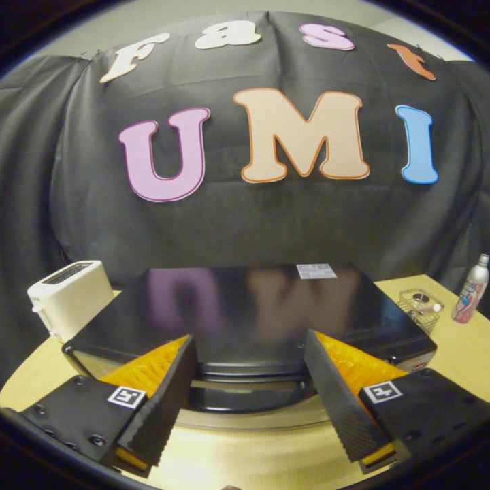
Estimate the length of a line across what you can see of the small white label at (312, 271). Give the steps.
Physical size ≈ 4.7 cm
Opposite edges: (298, 272), (333, 271)
Size in pixels = √((333 - 298)² + (272 - 271)²) = 35 px
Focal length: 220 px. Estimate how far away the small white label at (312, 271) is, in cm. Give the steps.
Depth = focal length × physical size / size in pixels = 220 × 4.7 / 35 = 29.5 cm
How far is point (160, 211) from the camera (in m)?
0.58
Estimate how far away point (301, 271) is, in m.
0.28
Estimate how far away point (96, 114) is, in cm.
45.7
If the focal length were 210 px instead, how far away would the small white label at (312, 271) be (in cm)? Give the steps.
Depth = focal length × physical size / size in pixels = 210 × 4.7 / 35 = 28.2 cm
